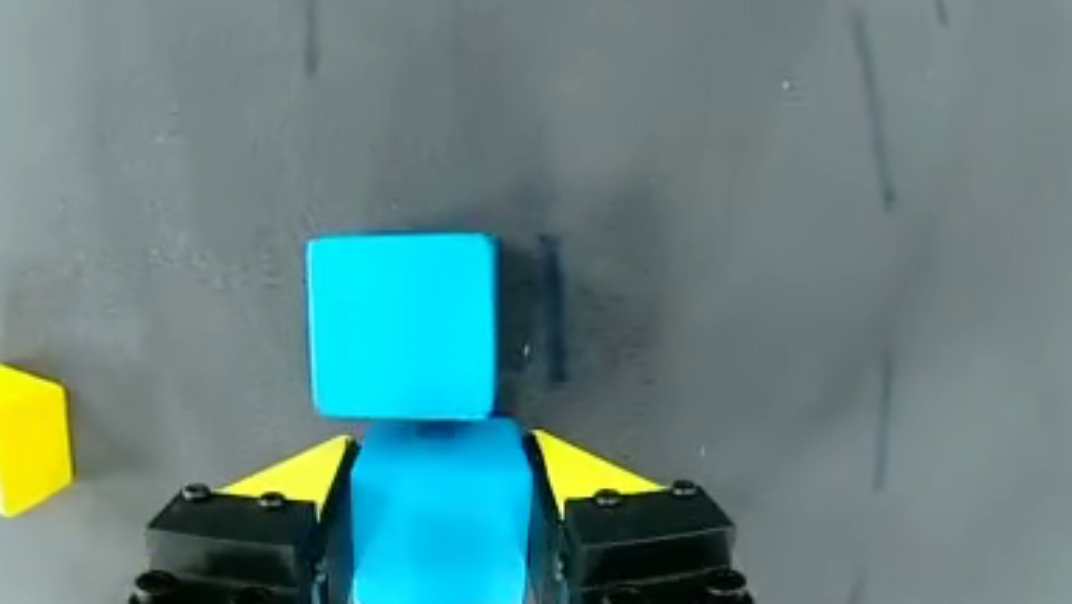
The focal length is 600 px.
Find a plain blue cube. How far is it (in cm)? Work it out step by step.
Position in the image: (402, 304)
Endpoints: (310, 327), (495, 327)
Size in the image = 495 - 310 = 185 px
Actual size ≈ 3.0 cm
Depth = focal length · actual size / size in the image = 600 · 3.0 / 185 = 9.7 cm
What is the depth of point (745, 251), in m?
0.115
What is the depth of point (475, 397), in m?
0.092
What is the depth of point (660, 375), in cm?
11.7
